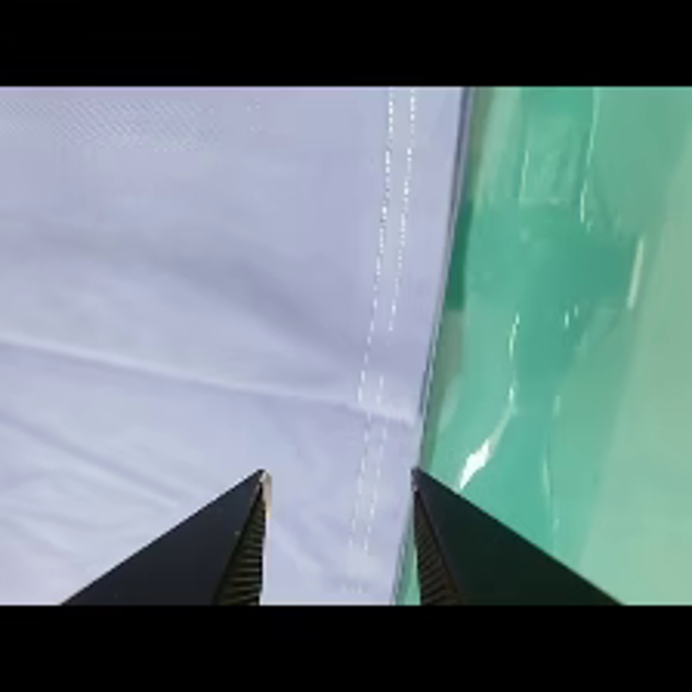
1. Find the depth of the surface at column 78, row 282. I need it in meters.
~0.284m
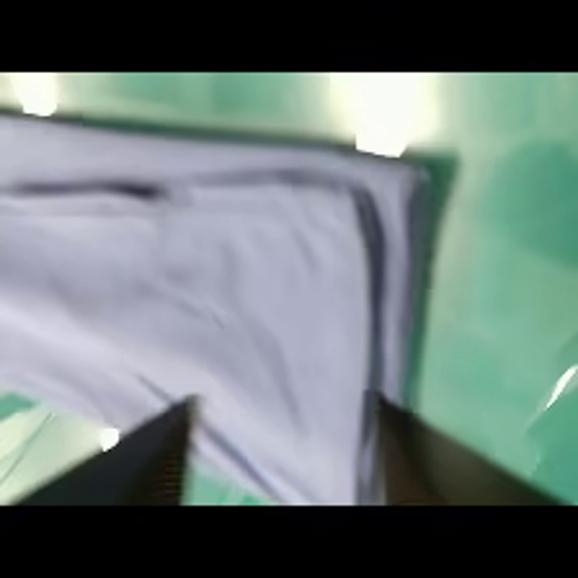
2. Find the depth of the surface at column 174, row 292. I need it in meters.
~0.299m
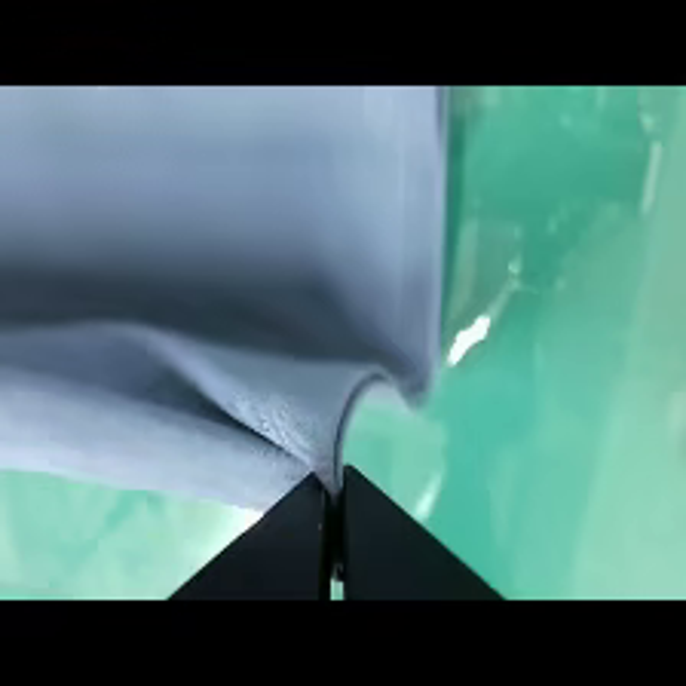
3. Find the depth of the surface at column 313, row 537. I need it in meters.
~0.124m
